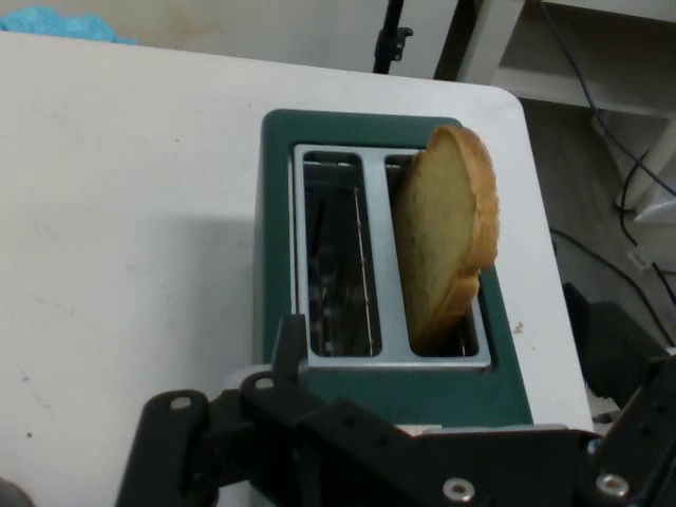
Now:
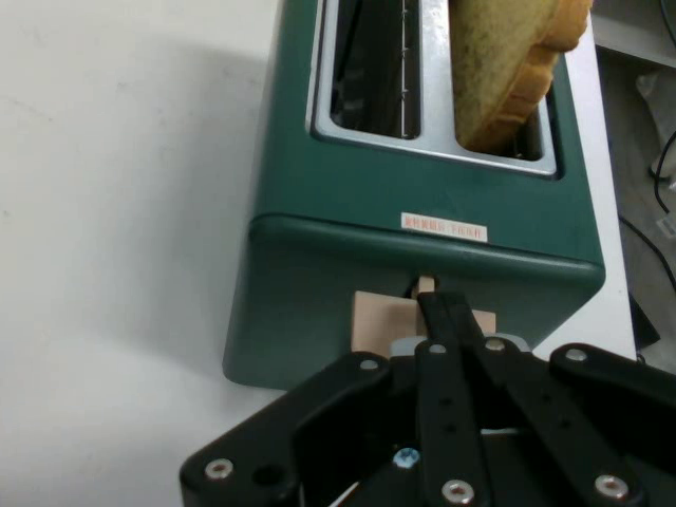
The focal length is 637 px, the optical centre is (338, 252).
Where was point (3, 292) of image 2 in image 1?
[55, 480]
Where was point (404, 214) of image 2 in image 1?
hidden
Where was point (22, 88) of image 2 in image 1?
[45, 285]
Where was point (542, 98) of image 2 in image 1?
[474, 298]
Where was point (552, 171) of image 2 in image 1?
[489, 362]
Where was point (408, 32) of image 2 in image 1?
[364, 243]
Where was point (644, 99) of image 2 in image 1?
[600, 136]
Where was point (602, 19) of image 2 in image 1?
[548, 76]
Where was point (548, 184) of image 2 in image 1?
[486, 376]
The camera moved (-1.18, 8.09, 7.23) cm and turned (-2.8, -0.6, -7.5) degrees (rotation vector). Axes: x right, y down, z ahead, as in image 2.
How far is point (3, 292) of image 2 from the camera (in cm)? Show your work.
Same point in image 1: (55, 480)
Lens distortion: small
Without the rotation = (55, 480) rotated by (2.8, 0.6, 7.5) degrees = (42, 407)
Parallax in y = 407 − 292 = 115 px
Pixels from centre = 407 − 252 = 155 px
Depth = (focal length × move down − pixels from centre × move ahead) / parallax = (637 × 8.09 − 155 × 7.23) / 115 = (5153.33 − 1120.65) / 115 = 4032.68 / 115 = 35.1 cm
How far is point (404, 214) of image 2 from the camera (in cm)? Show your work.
Same point in image 1: hidden, so can't triangulate
Depth ≈ 22.6 cm
